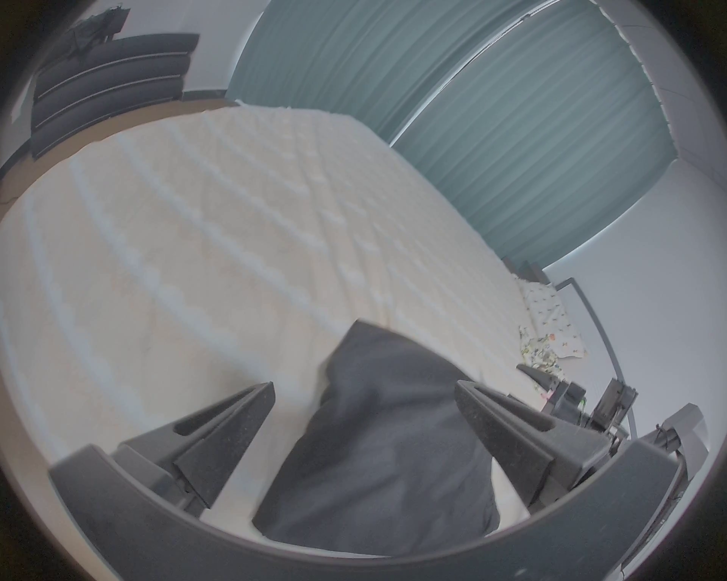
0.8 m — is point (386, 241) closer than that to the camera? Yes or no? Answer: yes
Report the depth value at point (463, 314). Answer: 0.402 m
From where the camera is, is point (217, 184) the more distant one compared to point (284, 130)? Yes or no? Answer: no
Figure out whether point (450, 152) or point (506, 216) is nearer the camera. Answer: point (450, 152)
